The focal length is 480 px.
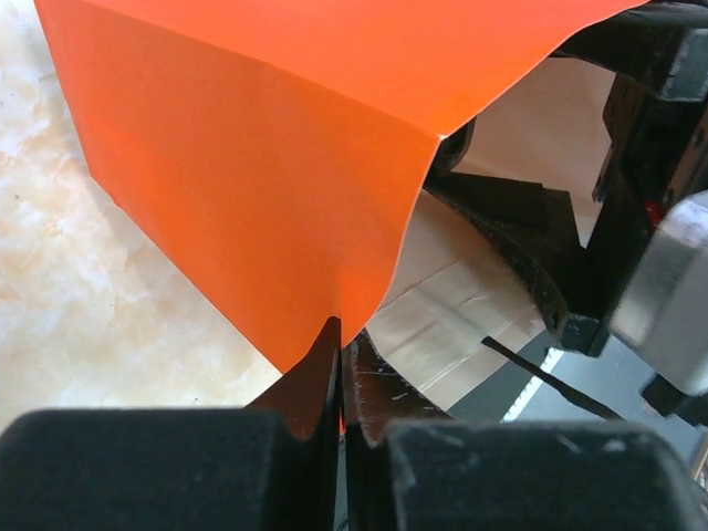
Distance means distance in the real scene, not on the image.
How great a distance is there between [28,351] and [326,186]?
248 mm

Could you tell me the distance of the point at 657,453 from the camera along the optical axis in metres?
0.032

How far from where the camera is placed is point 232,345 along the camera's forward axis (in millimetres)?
336

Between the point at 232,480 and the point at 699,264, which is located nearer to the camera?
the point at 232,480

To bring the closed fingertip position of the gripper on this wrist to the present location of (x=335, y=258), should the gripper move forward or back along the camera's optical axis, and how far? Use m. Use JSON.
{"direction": "back", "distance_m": 0.022}

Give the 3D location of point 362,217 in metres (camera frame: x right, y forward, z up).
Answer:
(0.002, 0.113, 0.011)

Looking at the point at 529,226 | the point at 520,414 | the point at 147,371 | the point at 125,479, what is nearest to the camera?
the point at 125,479

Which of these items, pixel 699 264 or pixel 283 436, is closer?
pixel 283 436

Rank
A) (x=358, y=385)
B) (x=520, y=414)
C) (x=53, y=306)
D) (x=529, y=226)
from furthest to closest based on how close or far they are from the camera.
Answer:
(x=520, y=414)
(x=53, y=306)
(x=529, y=226)
(x=358, y=385)

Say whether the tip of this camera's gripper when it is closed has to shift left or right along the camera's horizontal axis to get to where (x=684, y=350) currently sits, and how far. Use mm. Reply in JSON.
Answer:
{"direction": "right", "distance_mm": 79}

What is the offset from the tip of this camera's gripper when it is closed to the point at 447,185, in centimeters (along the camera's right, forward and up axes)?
(5.1, 9.6, 6.0)

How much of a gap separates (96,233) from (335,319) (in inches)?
9.02

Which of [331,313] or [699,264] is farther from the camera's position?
[331,313]

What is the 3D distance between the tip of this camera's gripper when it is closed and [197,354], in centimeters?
20.5

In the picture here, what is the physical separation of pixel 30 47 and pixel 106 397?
0.227 m

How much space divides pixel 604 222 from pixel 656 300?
0.284ft

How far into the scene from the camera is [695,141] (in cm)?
14.7

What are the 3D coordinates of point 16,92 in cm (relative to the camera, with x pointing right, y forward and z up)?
(-20.9, 28.7, 10.7)

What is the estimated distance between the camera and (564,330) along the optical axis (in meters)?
0.182

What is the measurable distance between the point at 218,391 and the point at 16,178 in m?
0.183

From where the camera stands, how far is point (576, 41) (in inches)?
6.31

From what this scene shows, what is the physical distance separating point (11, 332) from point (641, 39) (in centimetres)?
32.5

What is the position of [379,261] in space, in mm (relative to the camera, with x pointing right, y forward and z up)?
(6, 115, 1)

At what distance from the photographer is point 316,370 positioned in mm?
99

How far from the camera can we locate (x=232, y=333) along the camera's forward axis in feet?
1.106

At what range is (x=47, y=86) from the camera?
298 millimetres

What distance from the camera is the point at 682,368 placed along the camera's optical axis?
11.2cm
